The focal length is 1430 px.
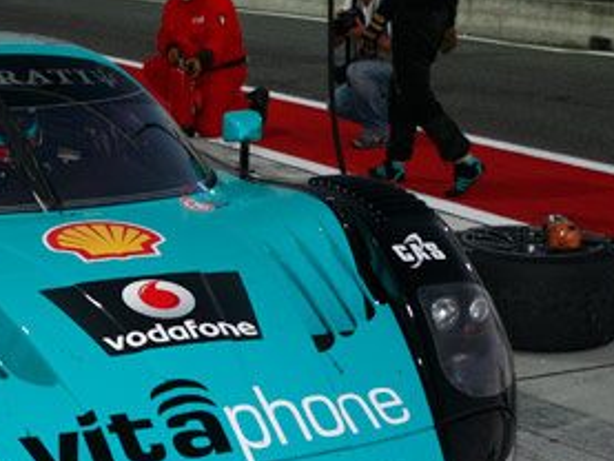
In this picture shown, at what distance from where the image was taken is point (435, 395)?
353cm

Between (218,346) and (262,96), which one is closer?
(218,346)

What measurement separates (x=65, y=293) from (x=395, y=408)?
85cm

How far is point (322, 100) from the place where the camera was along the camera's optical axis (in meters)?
12.5

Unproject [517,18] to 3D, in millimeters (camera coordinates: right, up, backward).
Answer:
(2467, 2516, -17403)

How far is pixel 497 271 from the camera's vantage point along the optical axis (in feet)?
17.8

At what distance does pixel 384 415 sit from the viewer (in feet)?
11.2

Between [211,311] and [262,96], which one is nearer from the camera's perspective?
[211,311]

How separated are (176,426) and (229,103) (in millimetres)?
5569

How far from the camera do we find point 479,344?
12.4 ft

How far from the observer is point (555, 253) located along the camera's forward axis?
541cm

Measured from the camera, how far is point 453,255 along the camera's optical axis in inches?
160

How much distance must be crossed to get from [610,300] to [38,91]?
7.60ft

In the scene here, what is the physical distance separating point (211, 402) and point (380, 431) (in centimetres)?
39

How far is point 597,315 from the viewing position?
5.51 metres

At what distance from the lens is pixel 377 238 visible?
160 inches

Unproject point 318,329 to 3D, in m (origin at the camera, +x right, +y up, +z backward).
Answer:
(0.02, -0.25, -3.63)

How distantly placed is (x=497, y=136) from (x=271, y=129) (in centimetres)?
171

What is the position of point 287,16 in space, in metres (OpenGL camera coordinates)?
(-0.29, 3.05, -20.43)

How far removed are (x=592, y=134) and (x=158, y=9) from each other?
485 inches
